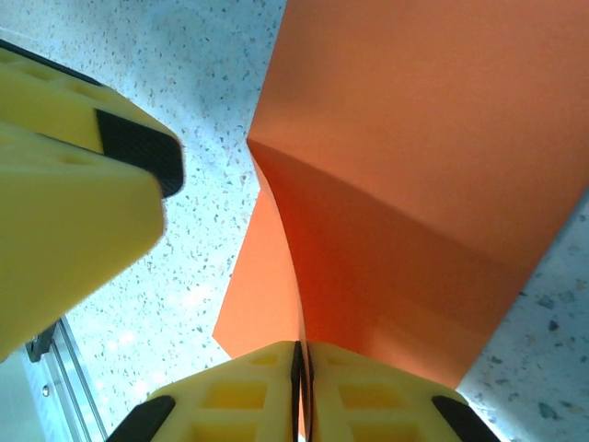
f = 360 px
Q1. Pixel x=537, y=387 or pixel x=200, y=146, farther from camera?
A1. pixel x=200, y=146

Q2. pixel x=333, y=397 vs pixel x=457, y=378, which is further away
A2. pixel x=457, y=378

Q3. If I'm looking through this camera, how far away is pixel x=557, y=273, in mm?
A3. 85 millimeters

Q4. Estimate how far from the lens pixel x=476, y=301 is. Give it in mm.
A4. 96 millimeters

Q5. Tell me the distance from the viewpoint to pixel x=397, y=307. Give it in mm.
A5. 110 millimeters

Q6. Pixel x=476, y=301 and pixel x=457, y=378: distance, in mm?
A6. 23 millimeters

